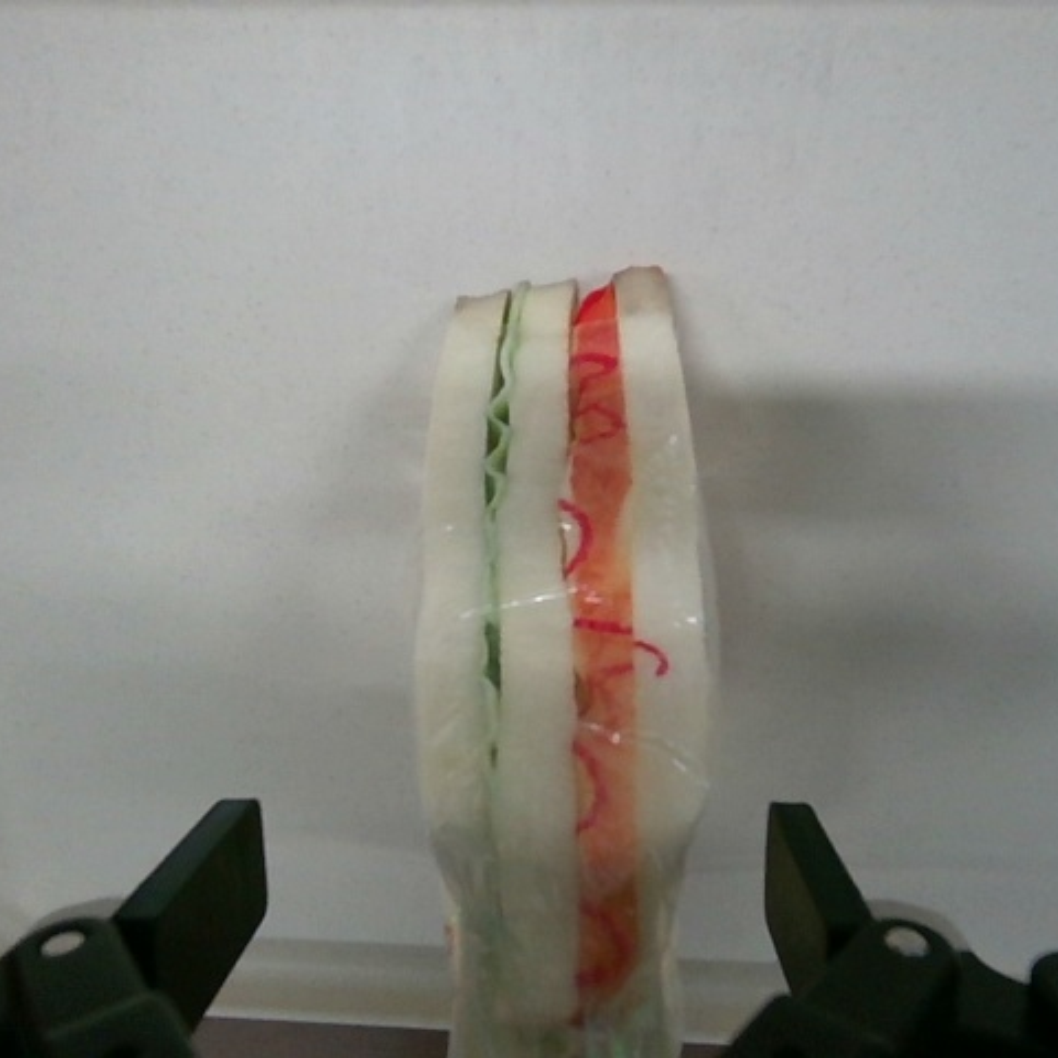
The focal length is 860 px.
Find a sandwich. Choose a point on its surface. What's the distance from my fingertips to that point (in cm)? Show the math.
Where the fingertips would meet: pixel (522, 814), depth: about 16.3 cm
Sandwich: pixel (569, 662), depth: about 13.8 cm
Forward = object depth - fingertip depth = 13.8 - 16.3 = -2.5 cm
Right of the fingertips: about 1.0 cm
Down from the fingertips: about -3.3 cm
Distance = sqrt(forward^2 + right^2 + down^2) = sqrt((-2.5)^2 + 1.0^2 + (-3.3)^2) = 4.3 cm
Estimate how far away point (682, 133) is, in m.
0.175
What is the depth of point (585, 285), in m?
0.185
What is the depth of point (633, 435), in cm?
15.9
